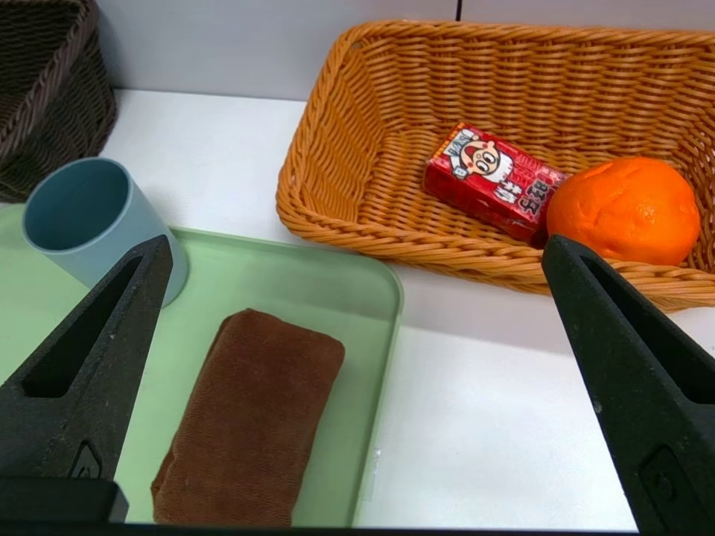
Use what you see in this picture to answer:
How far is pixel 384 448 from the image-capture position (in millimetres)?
303

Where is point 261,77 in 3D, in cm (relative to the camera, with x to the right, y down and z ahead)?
(-9.0, -17.8, 44.6)

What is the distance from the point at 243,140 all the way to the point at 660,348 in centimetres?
41.0

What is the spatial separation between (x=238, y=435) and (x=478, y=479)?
144mm

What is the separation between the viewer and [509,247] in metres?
0.264

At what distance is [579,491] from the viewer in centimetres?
28.6

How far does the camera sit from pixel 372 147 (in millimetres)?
401

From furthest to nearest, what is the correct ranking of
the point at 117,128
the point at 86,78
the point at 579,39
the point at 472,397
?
1. the point at 117,128
2. the point at 86,78
3. the point at 579,39
4. the point at 472,397

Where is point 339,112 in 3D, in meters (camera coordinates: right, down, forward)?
(-0.014, -0.114, 0.353)

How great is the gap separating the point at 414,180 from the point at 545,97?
11.3 centimetres

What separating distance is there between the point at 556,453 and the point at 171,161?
38.7 cm

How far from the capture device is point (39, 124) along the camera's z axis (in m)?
0.349

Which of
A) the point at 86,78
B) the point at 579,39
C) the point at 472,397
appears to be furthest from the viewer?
the point at 86,78

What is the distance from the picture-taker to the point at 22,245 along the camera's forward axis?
0.401m

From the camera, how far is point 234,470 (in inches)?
9.74

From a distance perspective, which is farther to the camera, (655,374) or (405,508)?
(405,508)

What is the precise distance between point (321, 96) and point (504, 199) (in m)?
0.144

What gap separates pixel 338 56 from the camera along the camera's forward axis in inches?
13.85

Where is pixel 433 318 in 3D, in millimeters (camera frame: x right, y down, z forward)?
(52, 35, 345)

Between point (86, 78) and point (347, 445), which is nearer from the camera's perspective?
point (347, 445)

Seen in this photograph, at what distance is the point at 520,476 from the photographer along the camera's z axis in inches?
11.46

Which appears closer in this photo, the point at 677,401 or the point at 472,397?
the point at 677,401

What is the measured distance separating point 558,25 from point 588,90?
0.166ft
